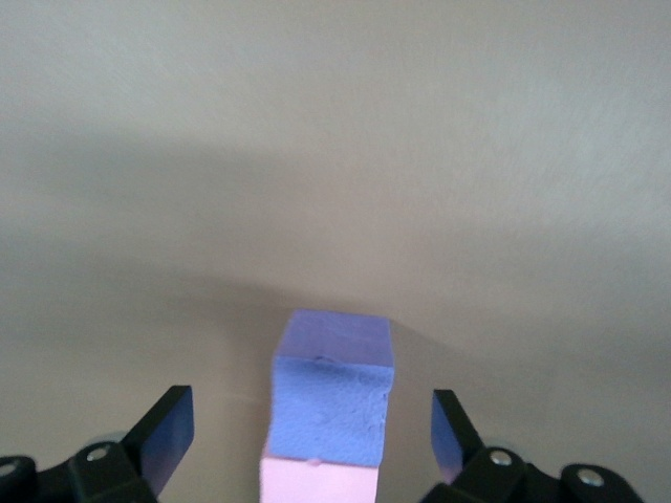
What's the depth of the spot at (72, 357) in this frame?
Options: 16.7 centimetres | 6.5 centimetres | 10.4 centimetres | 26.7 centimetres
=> 26.7 centimetres
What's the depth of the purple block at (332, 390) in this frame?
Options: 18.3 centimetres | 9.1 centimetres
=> 18.3 centimetres
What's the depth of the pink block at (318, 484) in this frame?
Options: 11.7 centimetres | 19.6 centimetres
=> 19.6 centimetres
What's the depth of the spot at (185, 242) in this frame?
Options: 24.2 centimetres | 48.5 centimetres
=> 24.2 centimetres
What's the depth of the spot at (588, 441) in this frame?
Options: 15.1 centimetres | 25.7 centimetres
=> 25.7 centimetres
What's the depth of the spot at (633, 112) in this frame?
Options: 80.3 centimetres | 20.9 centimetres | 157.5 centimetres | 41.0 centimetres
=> 20.9 centimetres
